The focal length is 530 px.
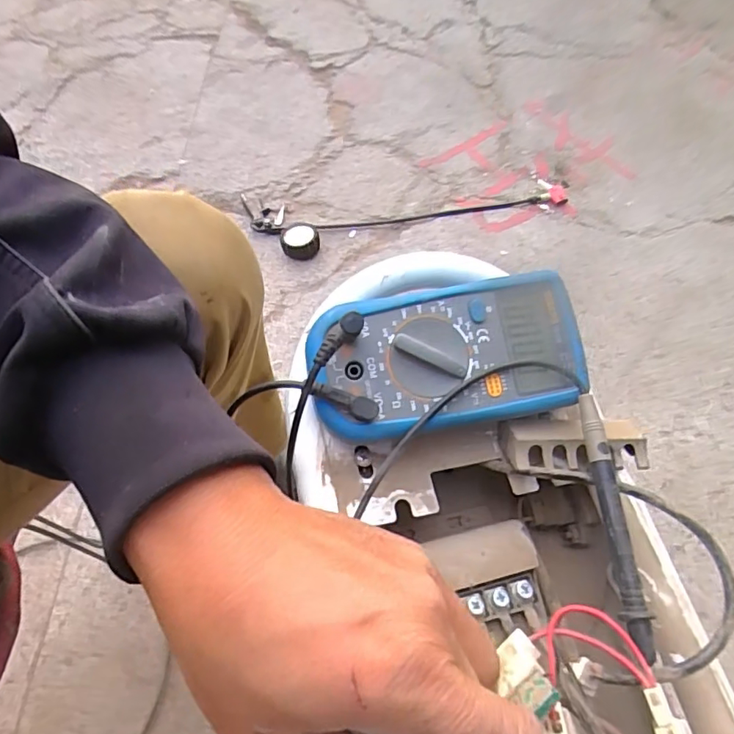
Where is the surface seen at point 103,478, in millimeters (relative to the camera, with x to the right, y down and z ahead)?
(-89, 38, 181)

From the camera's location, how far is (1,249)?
0.720ft

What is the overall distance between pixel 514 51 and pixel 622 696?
5.011 feet

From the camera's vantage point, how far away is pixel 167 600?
0.17m

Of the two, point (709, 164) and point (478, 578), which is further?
point (709, 164)

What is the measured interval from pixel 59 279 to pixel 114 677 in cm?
63.2

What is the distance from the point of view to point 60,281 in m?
0.20

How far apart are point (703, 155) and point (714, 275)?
0.34 meters

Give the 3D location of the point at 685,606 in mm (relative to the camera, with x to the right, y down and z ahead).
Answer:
(146, 110, 244)

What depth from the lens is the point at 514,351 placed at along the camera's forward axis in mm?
267

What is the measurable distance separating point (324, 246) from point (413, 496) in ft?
2.65

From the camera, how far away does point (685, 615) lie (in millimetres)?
241

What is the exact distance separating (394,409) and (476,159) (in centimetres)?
102.9

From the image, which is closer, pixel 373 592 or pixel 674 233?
pixel 373 592

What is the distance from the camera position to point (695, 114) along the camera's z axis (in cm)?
118.3

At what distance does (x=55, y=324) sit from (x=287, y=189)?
97.7 centimetres

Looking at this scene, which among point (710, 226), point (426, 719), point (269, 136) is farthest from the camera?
point (269, 136)

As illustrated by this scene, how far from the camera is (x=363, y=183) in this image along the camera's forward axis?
3.624 ft

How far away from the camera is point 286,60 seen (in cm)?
136.8

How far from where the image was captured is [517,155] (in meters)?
1.15

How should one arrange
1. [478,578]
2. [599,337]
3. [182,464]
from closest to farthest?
[182,464] → [478,578] → [599,337]

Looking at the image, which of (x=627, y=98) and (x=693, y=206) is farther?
(x=627, y=98)

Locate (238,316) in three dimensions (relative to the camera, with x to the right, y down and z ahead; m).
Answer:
(-0.083, -0.032, 0.344)
